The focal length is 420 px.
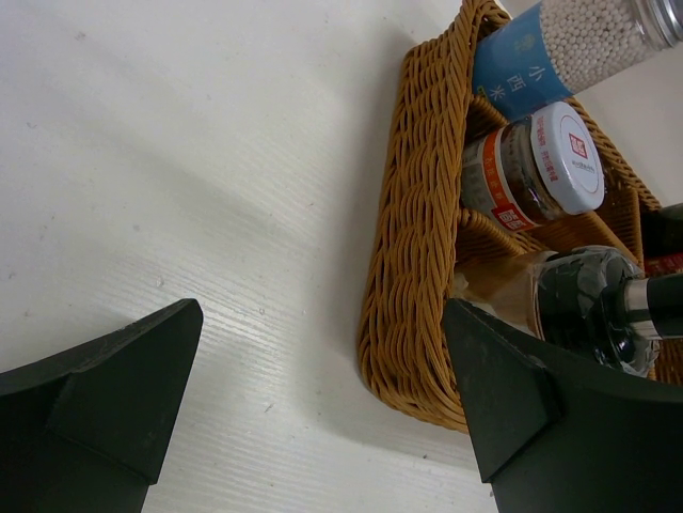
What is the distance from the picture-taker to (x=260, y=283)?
206 millimetres

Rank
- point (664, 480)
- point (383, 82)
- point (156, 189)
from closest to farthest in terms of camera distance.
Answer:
1. point (664, 480)
2. point (156, 189)
3. point (383, 82)

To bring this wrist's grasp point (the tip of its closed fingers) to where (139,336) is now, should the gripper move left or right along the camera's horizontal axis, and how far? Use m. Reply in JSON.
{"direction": "left", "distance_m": 0.045}

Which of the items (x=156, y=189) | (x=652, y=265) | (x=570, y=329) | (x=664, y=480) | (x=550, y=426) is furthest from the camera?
(x=652, y=265)

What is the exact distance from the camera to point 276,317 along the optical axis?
8.16 inches

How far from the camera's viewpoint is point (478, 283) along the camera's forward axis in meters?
0.221

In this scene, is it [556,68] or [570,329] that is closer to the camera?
[570,329]

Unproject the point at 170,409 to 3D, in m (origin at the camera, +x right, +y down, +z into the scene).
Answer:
(-0.049, 0.044, 0.125)

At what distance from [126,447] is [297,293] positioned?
0.411 ft

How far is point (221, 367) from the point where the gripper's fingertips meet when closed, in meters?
0.065

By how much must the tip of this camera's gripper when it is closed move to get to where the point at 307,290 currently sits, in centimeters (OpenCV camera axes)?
(-0.9, -0.2, 7.2)

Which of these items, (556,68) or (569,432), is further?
(556,68)

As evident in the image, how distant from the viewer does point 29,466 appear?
0.070 meters

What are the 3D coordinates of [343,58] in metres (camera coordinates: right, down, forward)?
(0.006, -0.138, 0.279)

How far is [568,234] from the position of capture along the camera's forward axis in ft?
1.164

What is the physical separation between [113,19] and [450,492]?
31.3cm

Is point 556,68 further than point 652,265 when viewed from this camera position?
No

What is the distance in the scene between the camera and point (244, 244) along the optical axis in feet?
0.673

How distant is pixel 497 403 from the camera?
0.332 feet

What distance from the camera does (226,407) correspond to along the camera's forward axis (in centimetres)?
18.2

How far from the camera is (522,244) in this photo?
35.3 centimetres

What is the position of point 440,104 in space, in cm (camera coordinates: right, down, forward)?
(6.5, -9.7, 25.4)

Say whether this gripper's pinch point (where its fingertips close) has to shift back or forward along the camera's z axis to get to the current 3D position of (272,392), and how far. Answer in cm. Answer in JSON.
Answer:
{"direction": "forward", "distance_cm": 4.7}

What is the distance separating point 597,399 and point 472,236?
6.74 inches

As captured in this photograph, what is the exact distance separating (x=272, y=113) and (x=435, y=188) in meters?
0.100

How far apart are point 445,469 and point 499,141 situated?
198 mm

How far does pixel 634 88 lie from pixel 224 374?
643mm
